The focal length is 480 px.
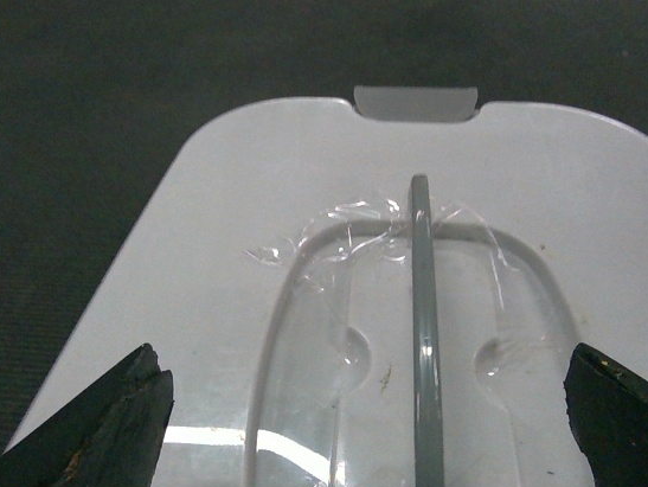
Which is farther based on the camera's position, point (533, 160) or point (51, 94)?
point (51, 94)

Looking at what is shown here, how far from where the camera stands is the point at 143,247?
7.37 inches

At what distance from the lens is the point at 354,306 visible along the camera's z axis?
0.17m

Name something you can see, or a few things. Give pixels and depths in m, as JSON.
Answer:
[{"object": "light-grey glossy lid", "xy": [290, 353], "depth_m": 0.160}]

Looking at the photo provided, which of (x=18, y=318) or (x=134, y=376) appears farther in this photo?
(x=18, y=318)

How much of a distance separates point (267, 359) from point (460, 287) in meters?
0.07

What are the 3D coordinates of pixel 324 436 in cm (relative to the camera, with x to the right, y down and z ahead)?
(0.0, 5.6, 13.6)

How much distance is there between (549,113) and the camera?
0.24 m

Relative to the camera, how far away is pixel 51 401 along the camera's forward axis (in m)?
0.15

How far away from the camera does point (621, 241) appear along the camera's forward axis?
176 millimetres

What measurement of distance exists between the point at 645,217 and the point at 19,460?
8.23 inches

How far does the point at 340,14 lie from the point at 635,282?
1.145 feet

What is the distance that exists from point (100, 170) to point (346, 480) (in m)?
0.21

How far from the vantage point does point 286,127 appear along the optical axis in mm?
240

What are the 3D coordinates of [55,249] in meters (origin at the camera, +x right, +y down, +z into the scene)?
(-0.122, 0.003, 0.216)

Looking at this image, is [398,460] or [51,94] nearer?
[398,460]

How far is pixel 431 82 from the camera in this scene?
32.1 centimetres

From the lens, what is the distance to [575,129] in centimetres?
22.5
